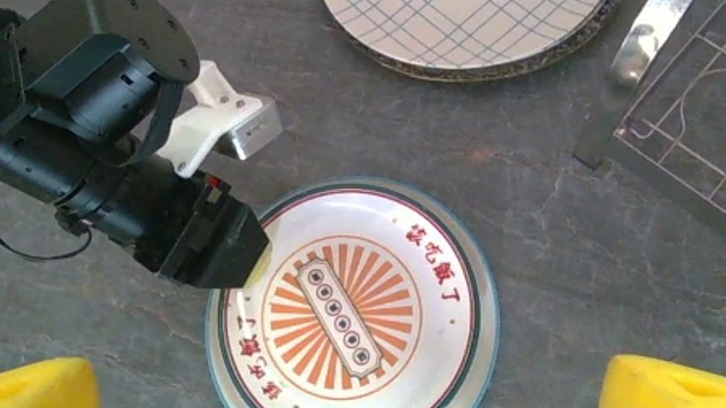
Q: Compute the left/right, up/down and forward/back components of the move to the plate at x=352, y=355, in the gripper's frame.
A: 0.3 cm right, 24.3 cm down, 25.8 cm forward.
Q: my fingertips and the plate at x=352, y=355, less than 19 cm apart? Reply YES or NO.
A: NO.
